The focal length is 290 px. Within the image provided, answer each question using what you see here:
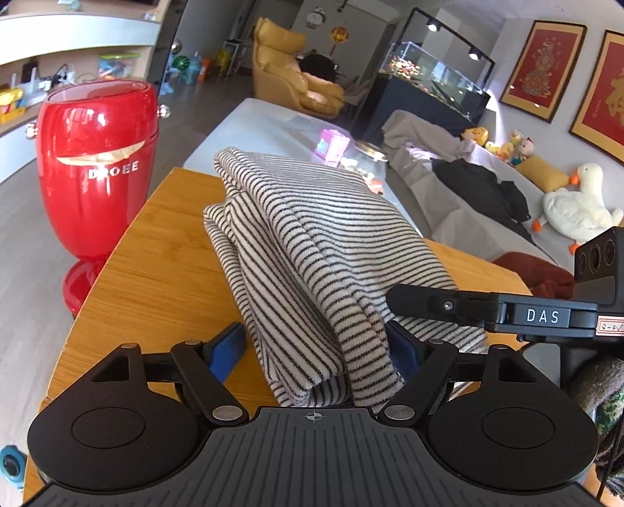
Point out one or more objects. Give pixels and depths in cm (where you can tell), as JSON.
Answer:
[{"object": "duck plush", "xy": [577, 210]}, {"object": "red bin", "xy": [97, 175], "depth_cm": 37.3}, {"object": "folded black-and-white striped garment", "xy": [312, 233]}, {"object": "wooden table", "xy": [163, 273], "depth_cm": 17.9}]

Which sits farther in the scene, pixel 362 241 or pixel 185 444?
pixel 362 241

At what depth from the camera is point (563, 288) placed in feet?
2.27

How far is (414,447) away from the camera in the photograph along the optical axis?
49mm

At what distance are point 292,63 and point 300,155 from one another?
1.92 metres

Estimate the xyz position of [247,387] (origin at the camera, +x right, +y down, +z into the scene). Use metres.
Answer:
(-0.036, 0.065, 0.145)

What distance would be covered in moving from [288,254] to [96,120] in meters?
0.44

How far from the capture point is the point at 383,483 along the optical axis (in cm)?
4.0

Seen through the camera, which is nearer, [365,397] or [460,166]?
[365,397]

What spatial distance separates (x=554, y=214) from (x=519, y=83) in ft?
5.18

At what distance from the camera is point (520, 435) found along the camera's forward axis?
0.04 meters

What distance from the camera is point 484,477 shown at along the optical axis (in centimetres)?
3.7

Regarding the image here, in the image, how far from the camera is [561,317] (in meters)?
0.11

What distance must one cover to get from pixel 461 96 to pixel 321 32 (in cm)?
313.7

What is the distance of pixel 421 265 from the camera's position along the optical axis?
0.21 meters

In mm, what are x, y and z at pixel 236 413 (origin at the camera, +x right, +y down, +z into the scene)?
(-19, 35, 62)

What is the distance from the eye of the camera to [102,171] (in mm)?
375
